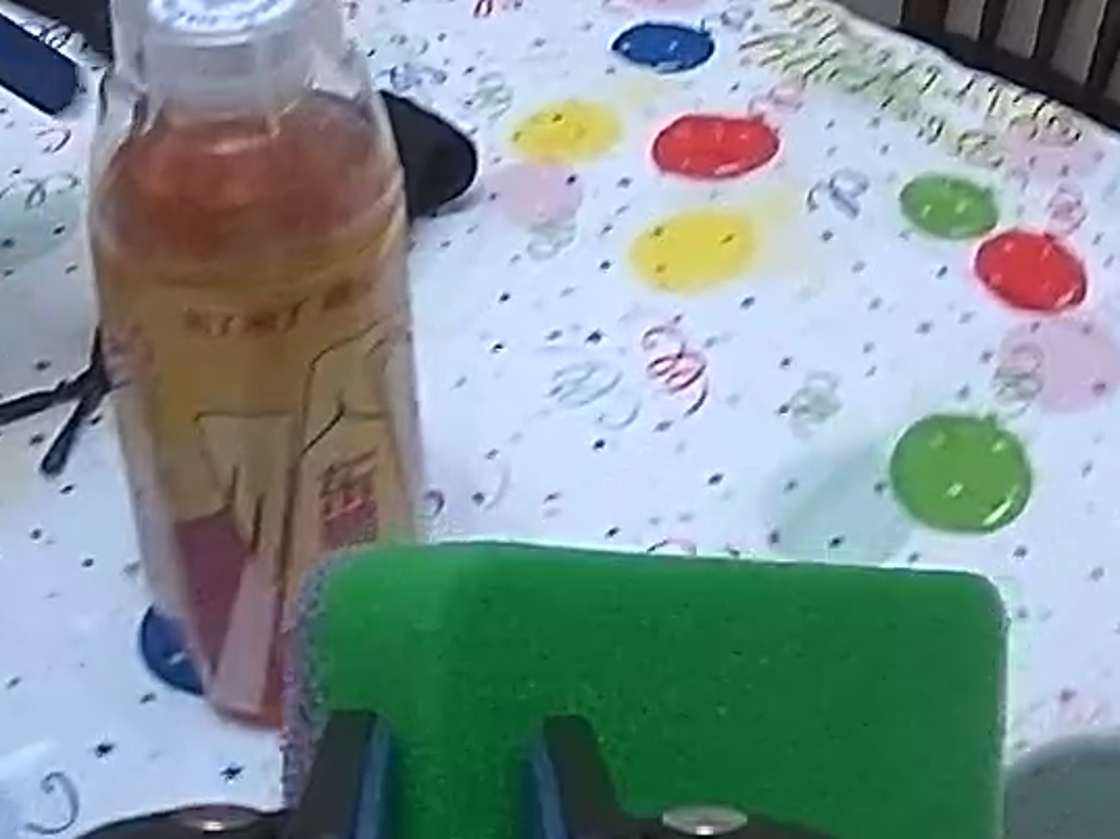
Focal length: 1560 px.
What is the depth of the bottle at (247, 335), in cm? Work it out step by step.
Physical size ≈ 6.5 cm
Endpoints: (102, 351), (409, 319)
Size in pixels = √((409 - 102)² + (351 - 319)²) = 309 px
Distance from the camera = focal length × physical size / size in pixels = 1560 × 6.5 / 309 = 32.8 cm
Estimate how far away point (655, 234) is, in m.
0.530
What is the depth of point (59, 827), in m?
0.360
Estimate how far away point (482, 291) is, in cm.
50.8
